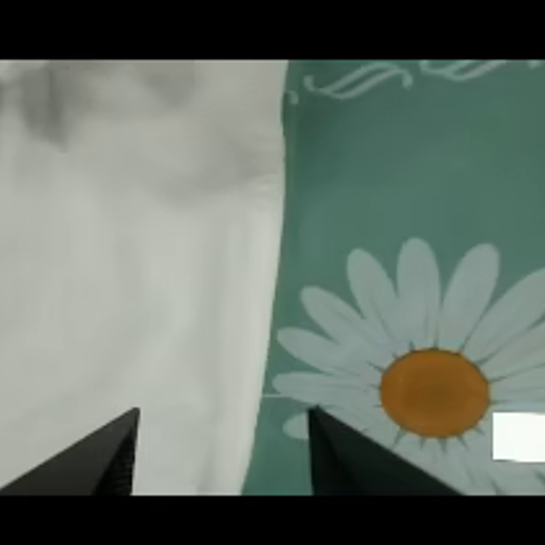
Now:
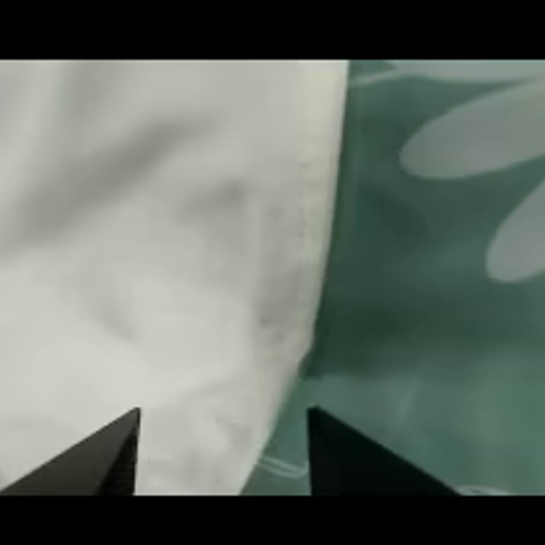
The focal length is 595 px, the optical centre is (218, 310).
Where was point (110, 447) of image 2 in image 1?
on the gripper
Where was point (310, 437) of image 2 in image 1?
on the gripper
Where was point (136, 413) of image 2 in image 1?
on the gripper
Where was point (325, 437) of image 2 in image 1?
on the gripper
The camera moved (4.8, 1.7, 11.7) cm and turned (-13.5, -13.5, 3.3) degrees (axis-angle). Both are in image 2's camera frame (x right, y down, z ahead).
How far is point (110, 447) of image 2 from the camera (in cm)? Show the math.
Same point in image 1: it moves with the camera, so can't triangulate
Estimated depth ≈ 16.0 cm
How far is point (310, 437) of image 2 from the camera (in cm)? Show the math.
Same point in image 1: it moves with the camera, so can't triangulate
Estimated depth ≈ 18.0 cm
